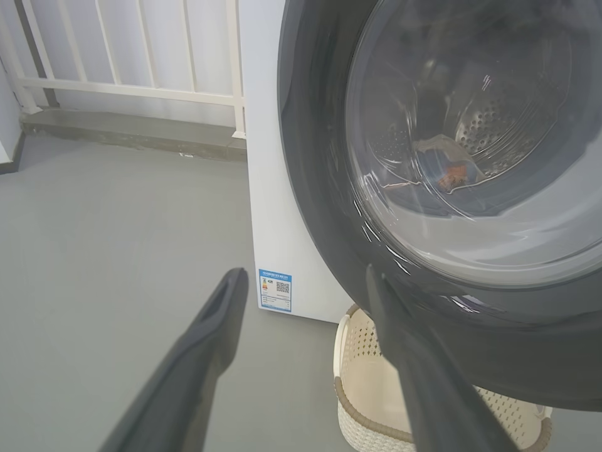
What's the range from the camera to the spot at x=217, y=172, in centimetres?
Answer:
130.0
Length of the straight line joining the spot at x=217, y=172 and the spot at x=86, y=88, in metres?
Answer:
0.752
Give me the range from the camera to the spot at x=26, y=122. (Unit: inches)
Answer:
56.4
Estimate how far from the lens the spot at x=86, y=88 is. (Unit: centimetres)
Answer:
142.7
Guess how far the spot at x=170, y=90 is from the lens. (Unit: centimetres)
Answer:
135.4
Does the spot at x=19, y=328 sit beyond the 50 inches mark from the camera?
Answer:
Nope
